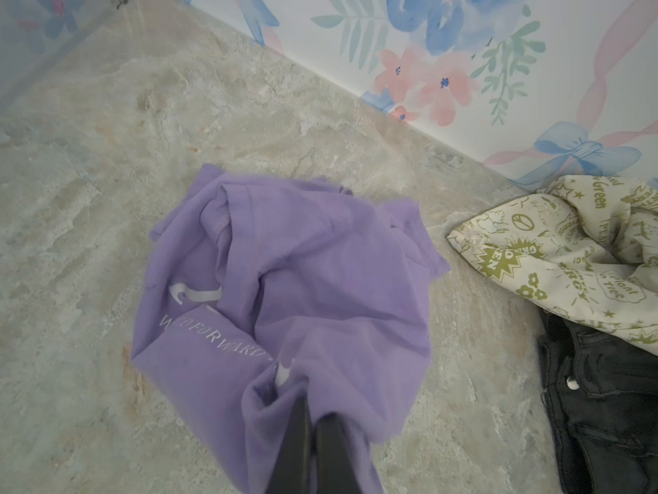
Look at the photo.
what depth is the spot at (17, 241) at approximately 20.1 cm
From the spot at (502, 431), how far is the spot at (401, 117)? approximately 41.1 cm
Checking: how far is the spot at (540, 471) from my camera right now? approximately 29.4 cm
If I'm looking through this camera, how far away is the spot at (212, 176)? approximately 27.1 cm
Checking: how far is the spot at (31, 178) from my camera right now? approximately 22.0 cm
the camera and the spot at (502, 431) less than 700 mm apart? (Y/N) Y
